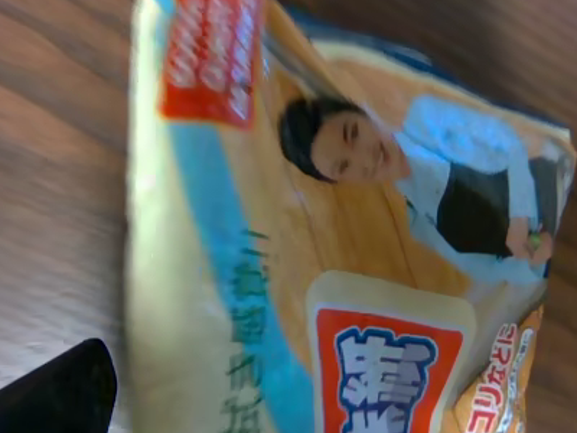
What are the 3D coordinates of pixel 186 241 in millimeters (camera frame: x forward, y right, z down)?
(91, -19, 5)

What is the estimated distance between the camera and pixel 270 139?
9.6 cm

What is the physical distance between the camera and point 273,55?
0.322ft

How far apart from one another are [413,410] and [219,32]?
0.295 ft

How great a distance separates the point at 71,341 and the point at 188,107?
0.073 metres

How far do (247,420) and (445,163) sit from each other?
0.068 m

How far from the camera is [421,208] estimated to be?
0.102m

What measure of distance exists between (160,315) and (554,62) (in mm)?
146

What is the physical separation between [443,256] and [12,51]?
0.122 meters

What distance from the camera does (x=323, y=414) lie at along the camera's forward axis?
0.096 meters

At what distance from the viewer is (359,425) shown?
0.099 meters

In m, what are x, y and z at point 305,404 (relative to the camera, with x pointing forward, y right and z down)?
(0.095, 0.004, 0.038)

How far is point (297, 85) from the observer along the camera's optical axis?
0.100 m

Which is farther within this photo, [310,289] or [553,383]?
[553,383]

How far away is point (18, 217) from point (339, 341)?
0.291 ft

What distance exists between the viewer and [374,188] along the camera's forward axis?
10.1 cm

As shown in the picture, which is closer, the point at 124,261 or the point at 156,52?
the point at 156,52

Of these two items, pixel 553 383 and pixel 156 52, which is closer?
pixel 156 52

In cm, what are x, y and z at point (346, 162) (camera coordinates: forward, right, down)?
(10.0, 1.3, -1.2)

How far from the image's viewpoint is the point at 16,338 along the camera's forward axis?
12.6 cm

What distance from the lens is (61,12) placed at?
0.429 ft
